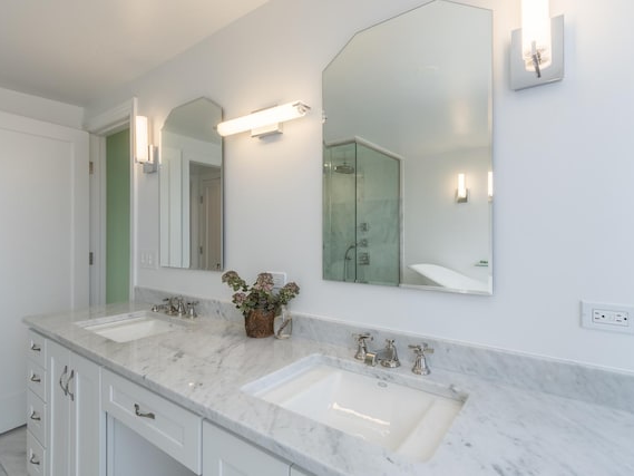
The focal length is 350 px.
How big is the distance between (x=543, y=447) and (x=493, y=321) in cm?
38

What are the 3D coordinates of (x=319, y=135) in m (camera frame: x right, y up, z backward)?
(0.01, 0.42, -1.43)

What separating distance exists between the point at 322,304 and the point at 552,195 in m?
0.87

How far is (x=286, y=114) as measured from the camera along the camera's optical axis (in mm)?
1451

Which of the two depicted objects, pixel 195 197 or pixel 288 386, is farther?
pixel 195 197

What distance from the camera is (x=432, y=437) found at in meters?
0.81

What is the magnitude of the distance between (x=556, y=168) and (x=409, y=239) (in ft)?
1.52

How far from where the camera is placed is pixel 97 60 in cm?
212

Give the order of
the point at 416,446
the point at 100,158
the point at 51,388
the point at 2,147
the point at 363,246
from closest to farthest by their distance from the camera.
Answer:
the point at 416,446, the point at 363,246, the point at 51,388, the point at 2,147, the point at 100,158

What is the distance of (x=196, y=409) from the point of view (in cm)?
92

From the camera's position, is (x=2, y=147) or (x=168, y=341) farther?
(x=2, y=147)

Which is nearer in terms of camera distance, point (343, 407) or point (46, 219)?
point (343, 407)

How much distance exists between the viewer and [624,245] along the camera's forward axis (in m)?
0.85

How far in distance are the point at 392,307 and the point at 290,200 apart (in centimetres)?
64

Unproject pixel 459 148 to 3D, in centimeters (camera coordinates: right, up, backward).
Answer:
(44, 28, -107)

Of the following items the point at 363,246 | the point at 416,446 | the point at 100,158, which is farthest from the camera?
the point at 100,158

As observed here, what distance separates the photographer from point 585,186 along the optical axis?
89 cm

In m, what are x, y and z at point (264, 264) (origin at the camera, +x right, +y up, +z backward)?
(-0.24, -0.12, -1.63)

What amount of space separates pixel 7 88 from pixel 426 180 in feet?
9.82

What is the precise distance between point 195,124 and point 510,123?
1592 millimetres

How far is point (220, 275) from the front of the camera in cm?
184

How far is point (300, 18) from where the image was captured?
58.6 inches

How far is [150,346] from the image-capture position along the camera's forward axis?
1364mm
